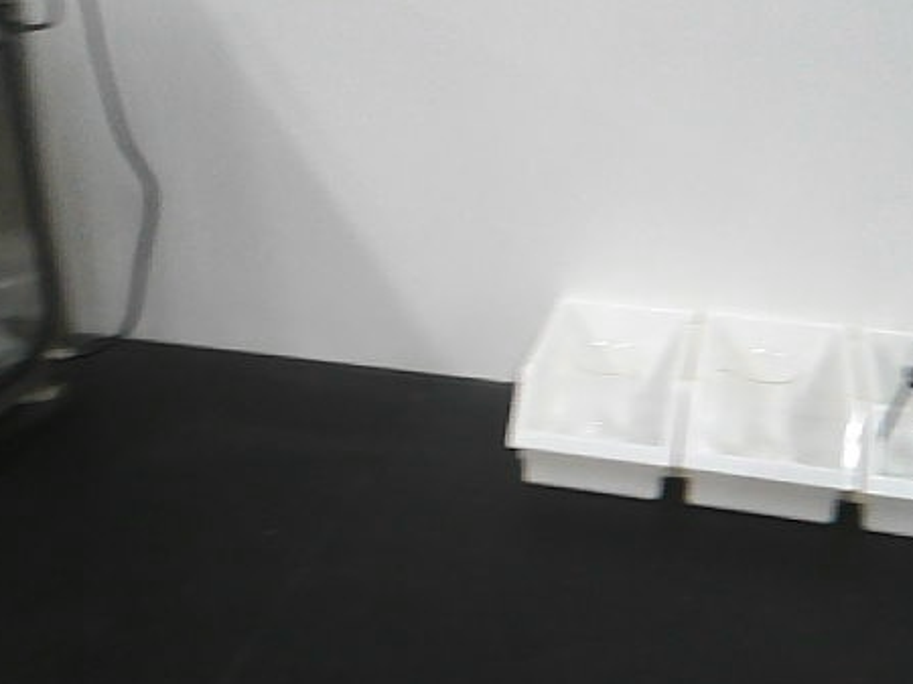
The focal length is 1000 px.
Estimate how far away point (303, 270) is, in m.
1.20
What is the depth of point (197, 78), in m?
1.15
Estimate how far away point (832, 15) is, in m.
0.95
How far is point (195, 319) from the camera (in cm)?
127.5
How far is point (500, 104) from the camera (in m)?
1.07
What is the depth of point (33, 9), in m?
0.93
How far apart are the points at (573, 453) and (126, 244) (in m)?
0.67
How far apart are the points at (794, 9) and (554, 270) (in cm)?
36.2
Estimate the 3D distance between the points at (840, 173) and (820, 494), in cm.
32.9
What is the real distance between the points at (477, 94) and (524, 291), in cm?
22.4
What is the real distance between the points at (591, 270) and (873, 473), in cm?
38.2
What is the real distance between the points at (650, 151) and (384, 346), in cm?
40.0
